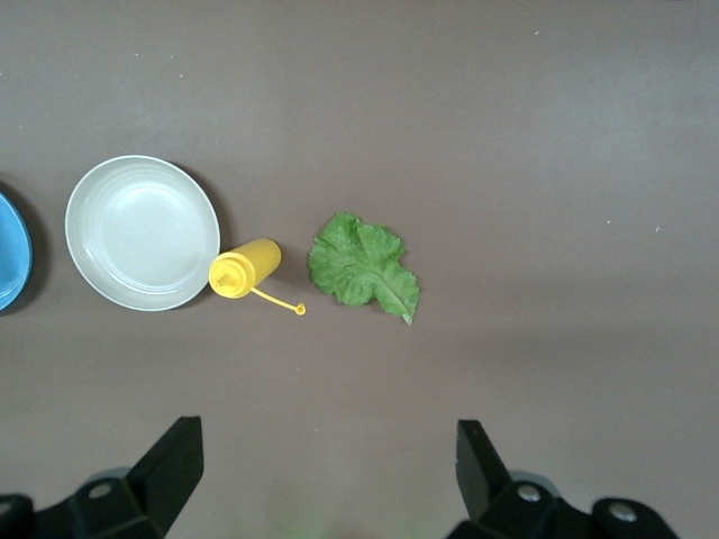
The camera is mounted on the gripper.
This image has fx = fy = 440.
Distance between end-effector fingertips and the lettuce leaf at (353, 261)? Use centimetres. No need to be exact. Answer in JSON. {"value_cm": 41}
